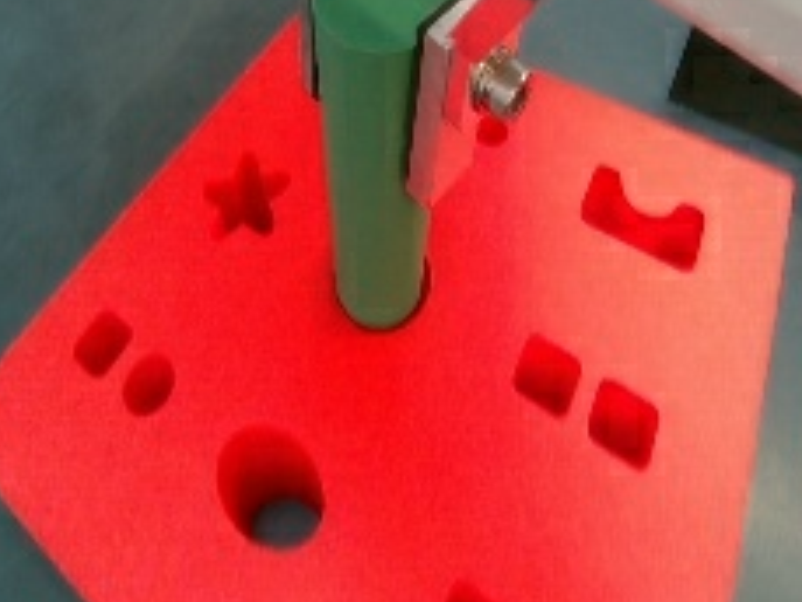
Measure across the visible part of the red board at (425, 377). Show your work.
Physical size ≈ 24.8 cm
Edge pixels: (37, 318), (753, 428)
Size in the image = sqrt((753 - 37)^2 + (428 - 318)^2) = 724 px
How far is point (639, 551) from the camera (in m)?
0.15
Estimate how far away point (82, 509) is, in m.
0.17
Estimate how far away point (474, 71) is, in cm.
10.9
